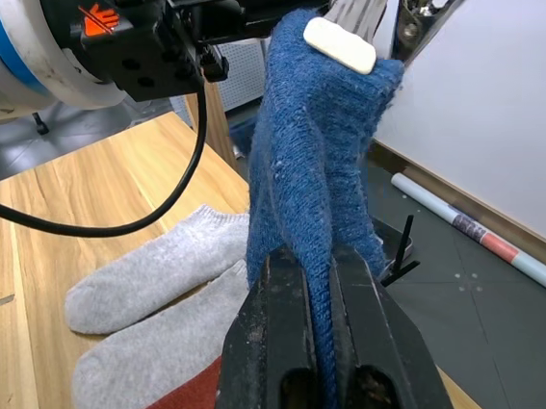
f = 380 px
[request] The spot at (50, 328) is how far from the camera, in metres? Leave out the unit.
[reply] 0.297
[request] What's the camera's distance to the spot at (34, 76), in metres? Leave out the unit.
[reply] 0.139
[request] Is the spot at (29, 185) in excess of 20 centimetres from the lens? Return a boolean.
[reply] True
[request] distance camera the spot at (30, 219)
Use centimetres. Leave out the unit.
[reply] 14.8
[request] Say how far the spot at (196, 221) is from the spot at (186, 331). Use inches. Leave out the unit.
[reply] 4.6
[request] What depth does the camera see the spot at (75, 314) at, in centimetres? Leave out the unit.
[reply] 29.5
